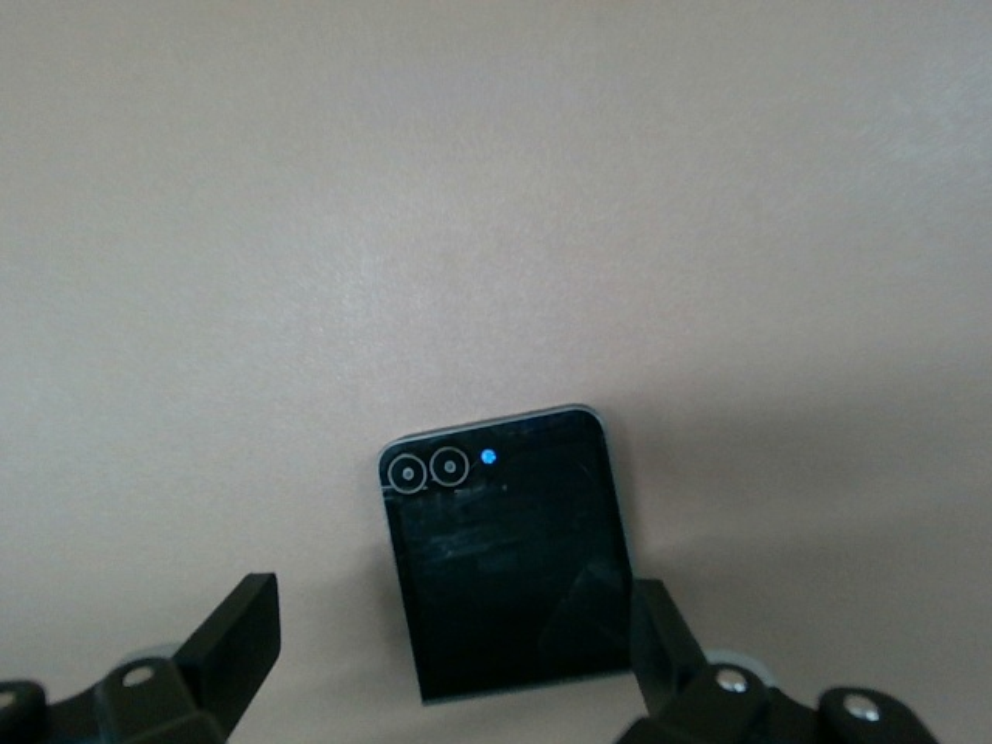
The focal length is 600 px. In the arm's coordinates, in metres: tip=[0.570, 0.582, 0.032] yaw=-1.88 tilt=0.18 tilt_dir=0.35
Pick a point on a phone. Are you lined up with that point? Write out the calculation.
Phone: at (501, 507)
Where the gripper would land: (474, 565)
Offset right in the picture ≈ 0.009 m
Offset up in the picture ≈ 0.019 m
Picture right, in the arm's axes = (cos(yaw), sin(yaw)) = (cos(-1.88), sin(-1.88)) = (-0.304, -0.953)
Picture up, in the arm's axes = (-sin(yaw), cos(yaw)) = (0.953, -0.304)
Move = offset right * picture right + offset up * picture up = 0.009 * (-0.304, -0.953) + 0.019 * (0.953, -0.304) = (0.015, -0.014) m
Goal = tip + move = (0.570, 0.582) + (0.015, -0.014) = (0.585, 0.568) m
Length of the move = sqrt(0.015^2 + (-0.014)^2) = 0.021 m
Lined up (within 0.02 m)? 0.021 >= 0.02, so no
